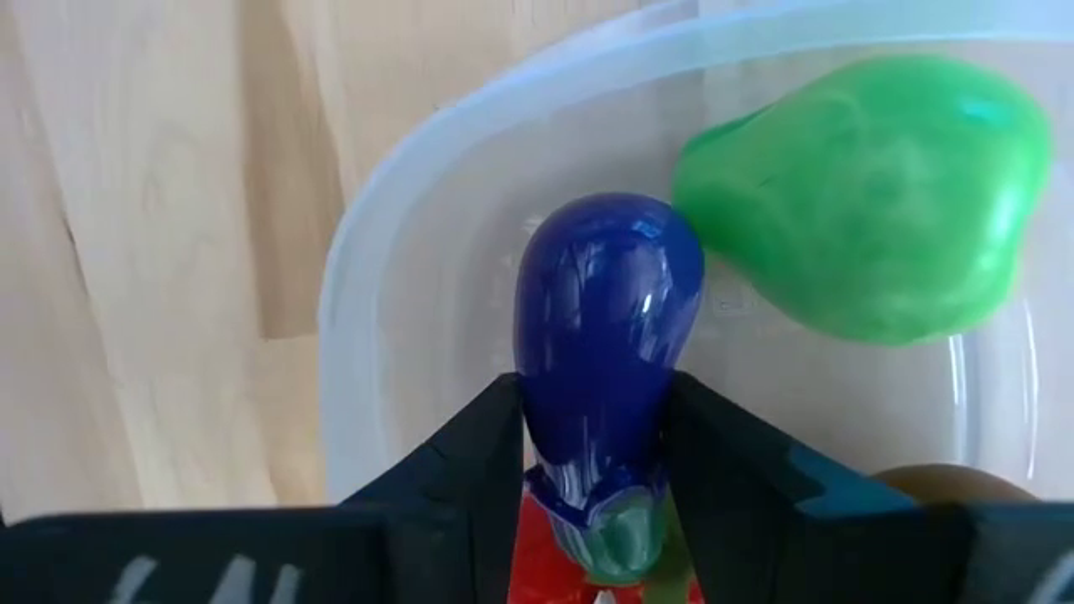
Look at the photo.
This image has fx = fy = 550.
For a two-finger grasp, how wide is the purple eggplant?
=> 1.0 inches.
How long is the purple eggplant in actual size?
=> 2.6 inches.
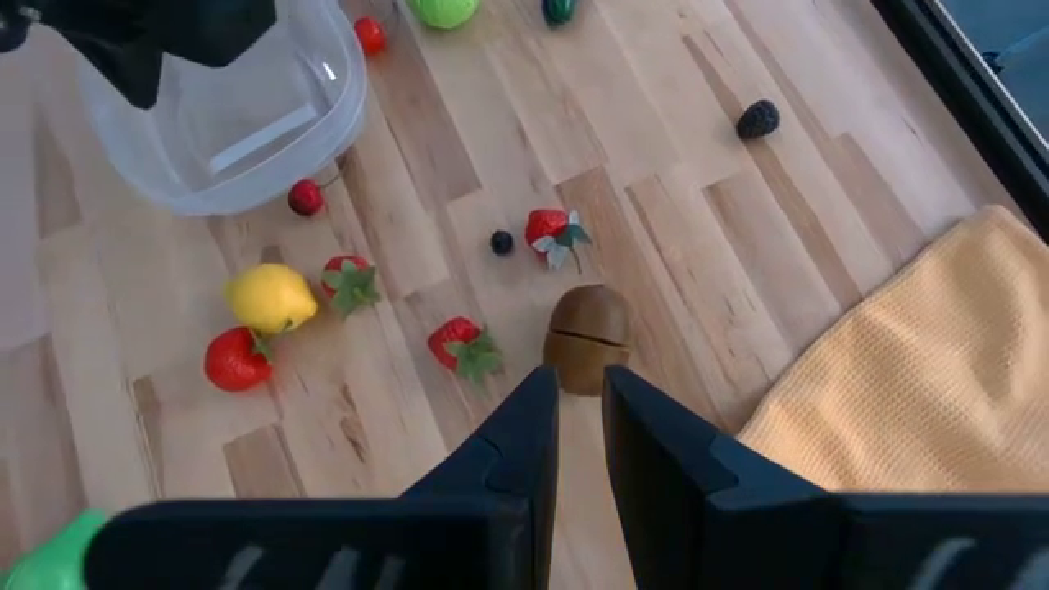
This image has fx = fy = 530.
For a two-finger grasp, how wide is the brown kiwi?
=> 1.9 inches.
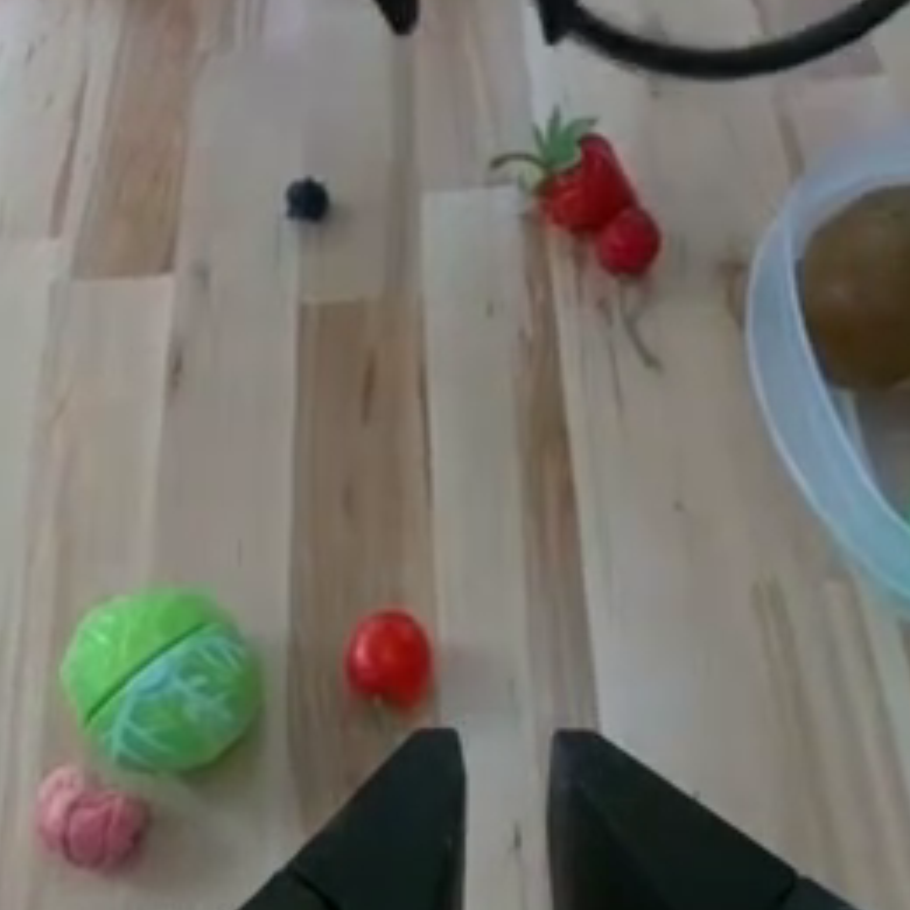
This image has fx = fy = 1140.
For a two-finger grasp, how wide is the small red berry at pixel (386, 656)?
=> 0.9 inches.
